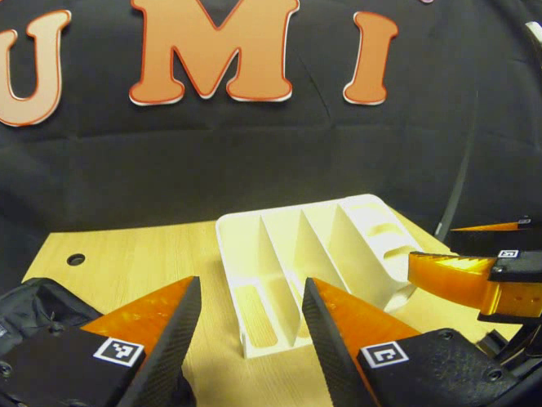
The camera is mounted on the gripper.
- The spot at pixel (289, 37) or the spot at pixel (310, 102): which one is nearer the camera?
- the spot at pixel (289, 37)
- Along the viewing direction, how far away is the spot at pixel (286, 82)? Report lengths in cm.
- around 57.3 cm
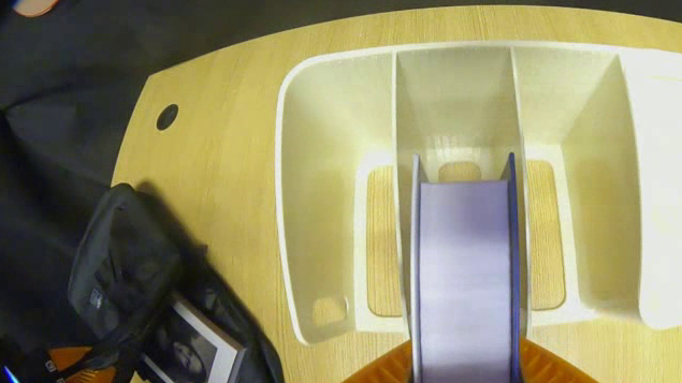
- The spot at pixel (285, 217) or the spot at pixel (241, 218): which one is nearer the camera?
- the spot at pixel (285, 217)
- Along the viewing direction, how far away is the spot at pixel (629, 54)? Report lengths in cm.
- around 15.5 cm
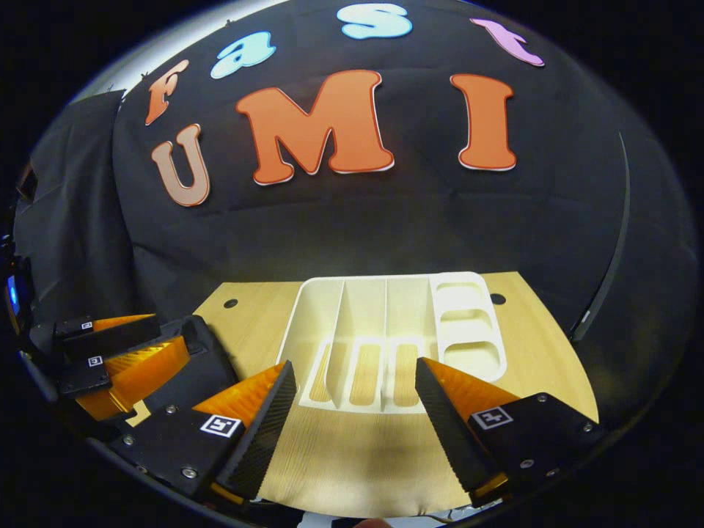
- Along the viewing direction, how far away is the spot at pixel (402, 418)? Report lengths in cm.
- around 32.3 cm
